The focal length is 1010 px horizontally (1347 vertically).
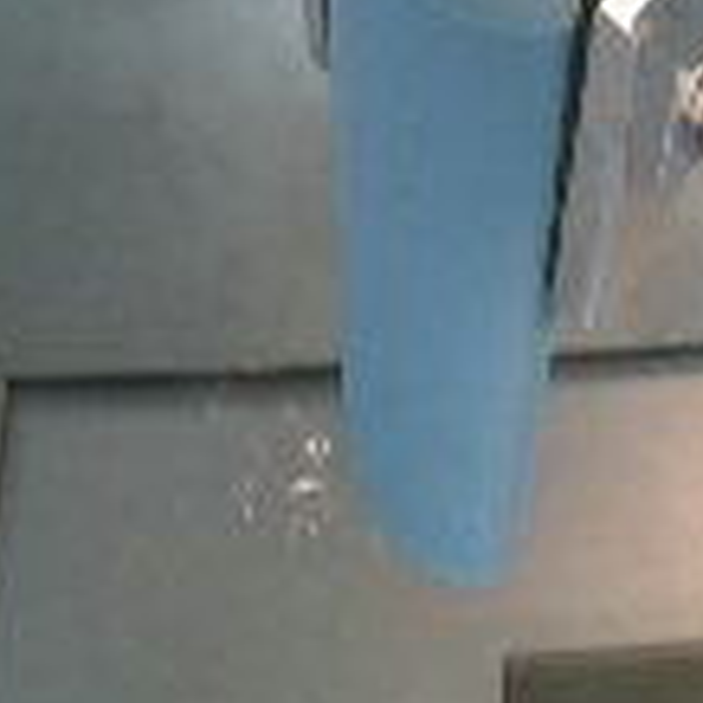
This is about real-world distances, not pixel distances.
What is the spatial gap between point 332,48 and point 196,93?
0.984 feet

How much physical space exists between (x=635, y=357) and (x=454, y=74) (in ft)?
1.187

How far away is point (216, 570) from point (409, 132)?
309mm

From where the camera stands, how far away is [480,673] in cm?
39.7

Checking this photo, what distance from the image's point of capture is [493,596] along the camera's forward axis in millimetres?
411

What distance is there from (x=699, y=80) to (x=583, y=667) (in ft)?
0.890

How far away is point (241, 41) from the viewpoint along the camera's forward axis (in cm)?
42.7

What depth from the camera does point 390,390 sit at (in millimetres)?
167

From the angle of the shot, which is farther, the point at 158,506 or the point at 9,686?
the point at 158,506

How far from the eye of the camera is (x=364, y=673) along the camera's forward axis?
39.8 centimetres

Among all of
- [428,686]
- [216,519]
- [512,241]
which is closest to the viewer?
[512,241]

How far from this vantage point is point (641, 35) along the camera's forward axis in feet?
0.352

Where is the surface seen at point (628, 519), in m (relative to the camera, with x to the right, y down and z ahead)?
(0.119, 0.054, 0.425)

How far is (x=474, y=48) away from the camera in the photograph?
0.118 meters

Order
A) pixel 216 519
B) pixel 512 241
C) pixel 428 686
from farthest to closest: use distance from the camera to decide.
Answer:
pixel 216 519
pixel 428 686
pixel 512 241

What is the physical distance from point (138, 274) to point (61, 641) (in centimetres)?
12.1

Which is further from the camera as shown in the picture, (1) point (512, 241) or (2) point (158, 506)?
(2) point (158, 506)

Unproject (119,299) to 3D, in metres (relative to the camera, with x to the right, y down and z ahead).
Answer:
(-0.101, -0.017, 0.450)

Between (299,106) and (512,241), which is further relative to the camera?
(299,106)

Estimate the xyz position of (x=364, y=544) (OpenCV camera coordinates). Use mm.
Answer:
(6, 60, 423)

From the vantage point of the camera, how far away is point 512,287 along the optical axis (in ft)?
0.474

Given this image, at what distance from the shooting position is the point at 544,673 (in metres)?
0.359

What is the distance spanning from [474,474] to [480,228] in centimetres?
4.7
